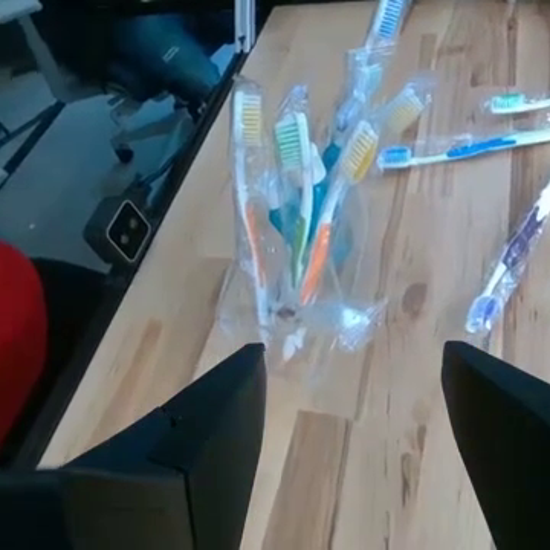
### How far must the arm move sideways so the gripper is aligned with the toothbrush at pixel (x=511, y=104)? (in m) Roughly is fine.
0.17 to the right

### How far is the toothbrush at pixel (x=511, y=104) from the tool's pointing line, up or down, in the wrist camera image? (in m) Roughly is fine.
0.04 up

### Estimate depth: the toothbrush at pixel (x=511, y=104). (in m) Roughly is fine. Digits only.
0.47

